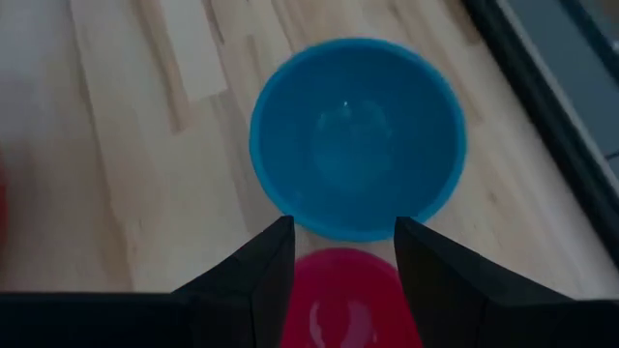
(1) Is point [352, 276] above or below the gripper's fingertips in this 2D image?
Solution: Below.
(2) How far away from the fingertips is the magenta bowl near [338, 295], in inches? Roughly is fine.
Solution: 6 inches.
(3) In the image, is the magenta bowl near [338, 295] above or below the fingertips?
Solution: Below.
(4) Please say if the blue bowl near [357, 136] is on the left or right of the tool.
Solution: Right.
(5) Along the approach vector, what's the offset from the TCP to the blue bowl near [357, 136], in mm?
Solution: 174 millimetres.
